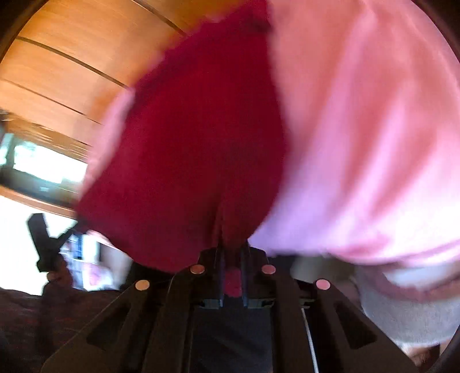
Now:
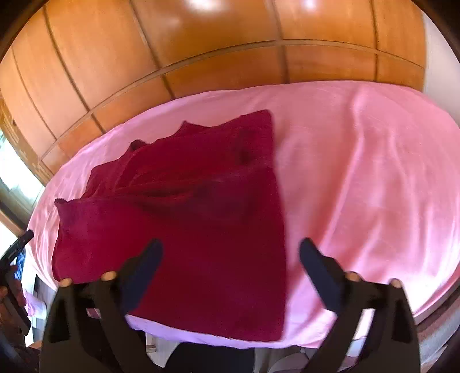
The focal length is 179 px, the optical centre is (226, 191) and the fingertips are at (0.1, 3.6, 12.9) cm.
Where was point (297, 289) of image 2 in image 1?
[318, 146]
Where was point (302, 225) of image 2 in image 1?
[310, 73]
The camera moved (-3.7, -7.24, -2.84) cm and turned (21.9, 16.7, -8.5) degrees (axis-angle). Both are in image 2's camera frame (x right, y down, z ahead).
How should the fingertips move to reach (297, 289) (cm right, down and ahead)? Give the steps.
Match in image 1: (318, 146)
Lens distortion: too large to triangulate
Depth by eye ≈ 14.3 cm
Right of the camera ≈ 6.8 cm
Down from the camera ≈ 9.5 cm
From the fingertips = (right, down, depth) - fingertips = (6.8, 9.5, 14.3) - (0.1, 3.6, 12.9) = (6.7, 5.9, 1.4) cm
Would closing now pinch that exact spot? no
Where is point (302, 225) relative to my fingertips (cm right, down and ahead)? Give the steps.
Match in image 1: (310, 73)
Lens distortion: too large to triangulate
Depth by eye ≈ 18.5 cm
Right of the camera ≈ 8.4 cm
Down from the camera ≈ 3.8 cm
From the fingertips = (right, down, depth) - fingertips = (8.4, 3.8, 18.5) - (0.1, 3.6, 12.9) = (8.3, 0.2, 5.6) cm
Would closing now pinch that exact spot? no
